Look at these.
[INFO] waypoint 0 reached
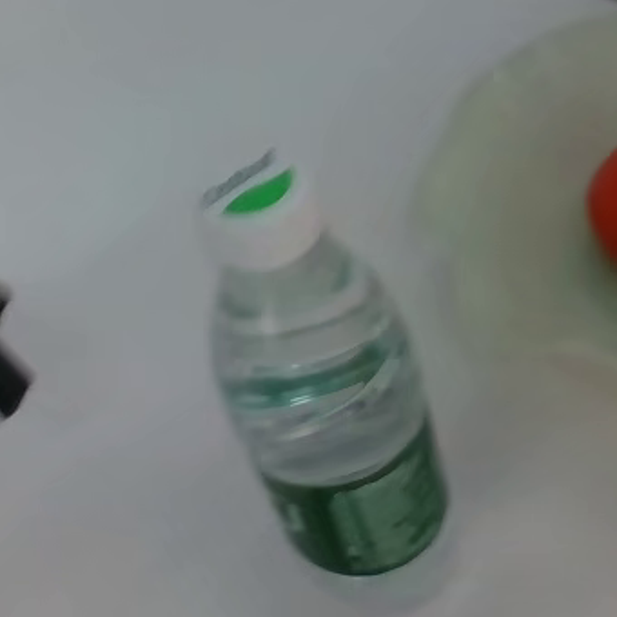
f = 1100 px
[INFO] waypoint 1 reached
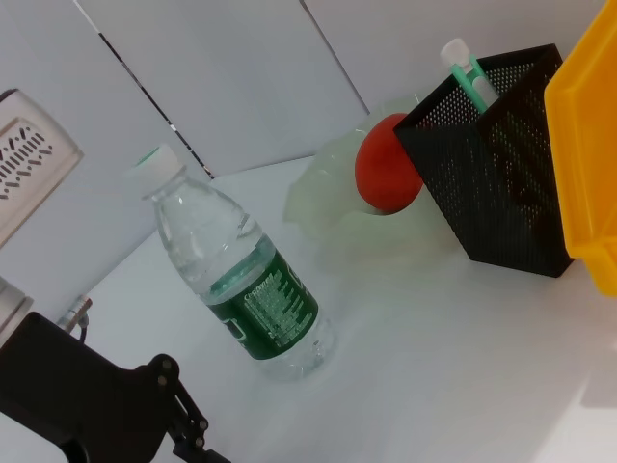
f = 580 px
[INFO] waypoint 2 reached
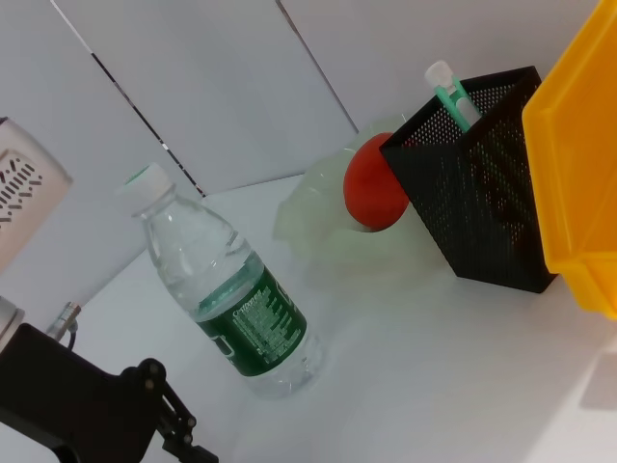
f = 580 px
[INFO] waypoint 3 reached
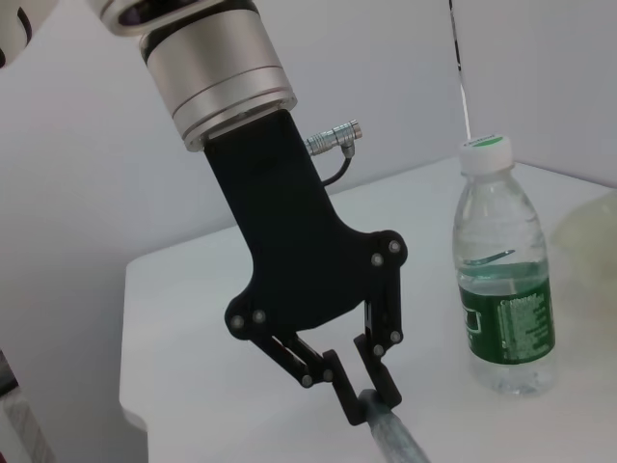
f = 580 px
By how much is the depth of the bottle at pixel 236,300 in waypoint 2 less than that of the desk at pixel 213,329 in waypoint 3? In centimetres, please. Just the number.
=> 24.3
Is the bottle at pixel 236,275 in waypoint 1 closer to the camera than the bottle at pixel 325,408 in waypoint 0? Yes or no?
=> no
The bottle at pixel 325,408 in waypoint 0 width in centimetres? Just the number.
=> 5.7
